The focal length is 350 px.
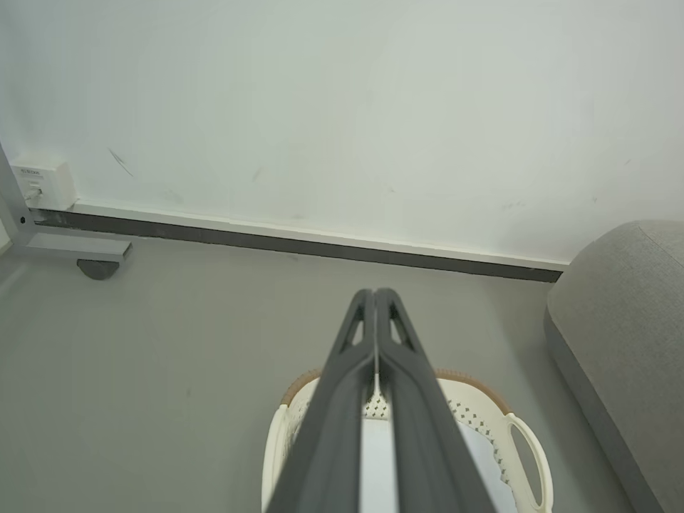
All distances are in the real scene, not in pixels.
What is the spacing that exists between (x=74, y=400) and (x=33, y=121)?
52.0cm

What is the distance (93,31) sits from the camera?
584 millimetres

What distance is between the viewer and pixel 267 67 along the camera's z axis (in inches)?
24.32

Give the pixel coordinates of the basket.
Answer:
(524, 457)

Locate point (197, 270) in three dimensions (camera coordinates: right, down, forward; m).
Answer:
(-0.306, 0.030, 0.760)

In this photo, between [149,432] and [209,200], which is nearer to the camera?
[149,432]

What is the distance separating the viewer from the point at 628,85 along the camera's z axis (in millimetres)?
620

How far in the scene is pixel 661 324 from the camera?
1.424 feet

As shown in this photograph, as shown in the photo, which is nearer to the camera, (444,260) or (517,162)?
(517,162)

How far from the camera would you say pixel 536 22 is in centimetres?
56.7

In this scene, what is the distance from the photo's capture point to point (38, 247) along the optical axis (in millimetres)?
645

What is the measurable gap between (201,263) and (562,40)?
0.82 m

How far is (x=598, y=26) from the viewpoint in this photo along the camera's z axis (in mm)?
566

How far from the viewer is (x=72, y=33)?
58.5 cm

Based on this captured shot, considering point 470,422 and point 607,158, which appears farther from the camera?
point 607,158

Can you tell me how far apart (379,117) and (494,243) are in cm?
43.0

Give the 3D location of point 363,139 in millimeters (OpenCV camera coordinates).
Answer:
(44, -231, 694)

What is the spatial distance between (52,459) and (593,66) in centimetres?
105.3
